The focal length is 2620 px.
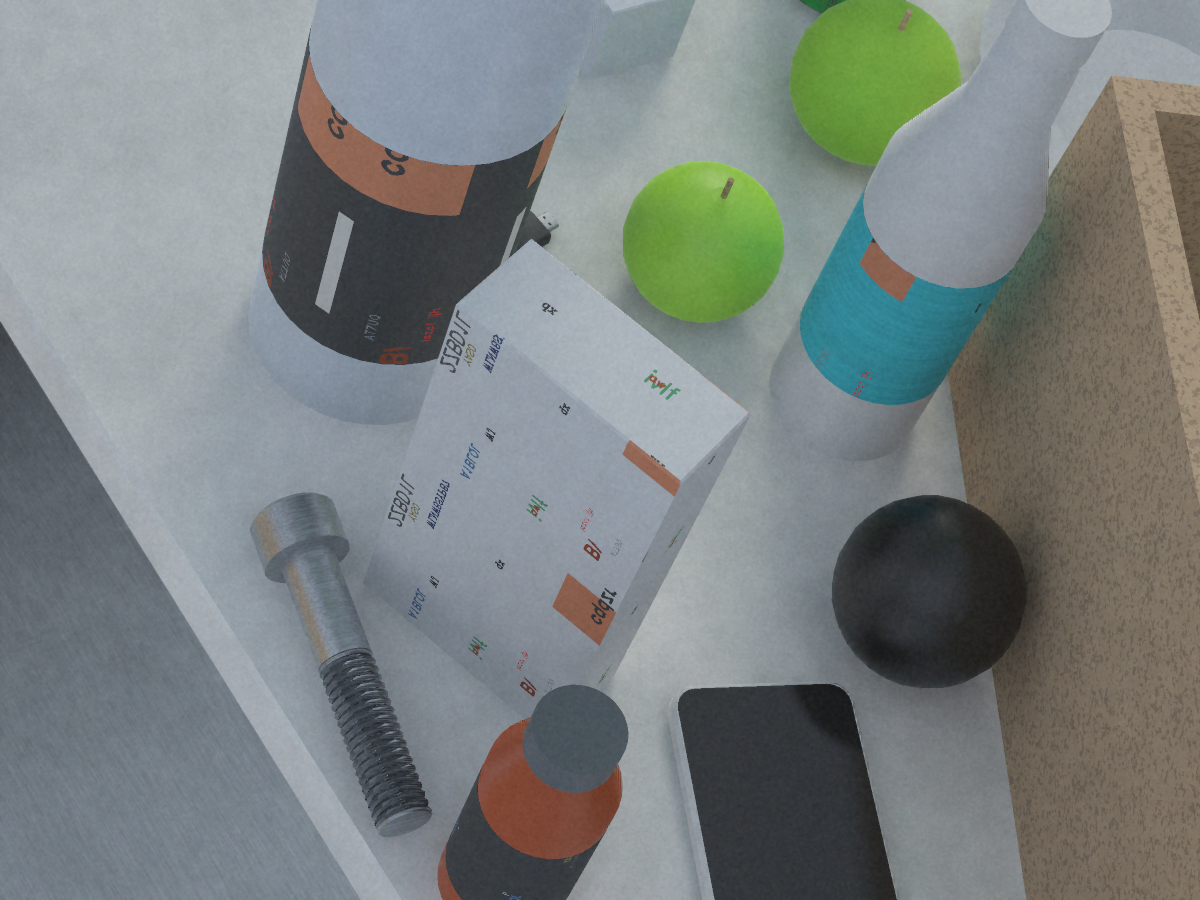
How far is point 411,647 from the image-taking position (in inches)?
36.31

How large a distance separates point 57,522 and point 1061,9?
109.4 centimetres

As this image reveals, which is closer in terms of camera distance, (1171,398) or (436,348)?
(1171,398)

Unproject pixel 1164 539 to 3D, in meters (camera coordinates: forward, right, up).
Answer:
(0.844, 0.182, -0.029)

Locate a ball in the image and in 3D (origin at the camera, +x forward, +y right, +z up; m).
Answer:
(929, 591), at (0.911, 0.114, -0.049)

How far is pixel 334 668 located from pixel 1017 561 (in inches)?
9.63

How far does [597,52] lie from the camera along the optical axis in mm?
1070

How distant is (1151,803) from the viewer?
837 mm

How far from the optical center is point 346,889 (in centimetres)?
169.0

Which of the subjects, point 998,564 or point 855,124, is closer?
point 998,564

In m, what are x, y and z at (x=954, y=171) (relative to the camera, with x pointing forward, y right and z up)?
(0.885, 0.120, 0.094)

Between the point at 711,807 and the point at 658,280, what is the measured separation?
0.683 feet

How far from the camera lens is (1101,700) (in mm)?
880

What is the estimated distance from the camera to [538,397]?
0.793 metres

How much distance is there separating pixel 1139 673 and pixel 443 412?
0.241 m

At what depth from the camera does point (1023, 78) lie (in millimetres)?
852

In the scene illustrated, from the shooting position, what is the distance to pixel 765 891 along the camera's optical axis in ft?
2.936

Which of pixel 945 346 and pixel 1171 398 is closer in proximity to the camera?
pixel 1171 398
